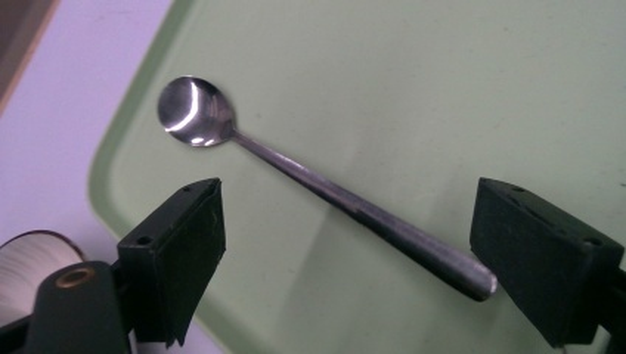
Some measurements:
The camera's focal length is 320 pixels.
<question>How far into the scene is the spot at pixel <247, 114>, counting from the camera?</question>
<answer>17.0 cm</answer>
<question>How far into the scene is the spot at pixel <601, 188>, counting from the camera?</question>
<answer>9.7 cm</answer>
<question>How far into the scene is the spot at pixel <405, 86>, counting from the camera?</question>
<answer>13.3 cm</answer>
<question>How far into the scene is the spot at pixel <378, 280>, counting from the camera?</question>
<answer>12.1 cm</answer>
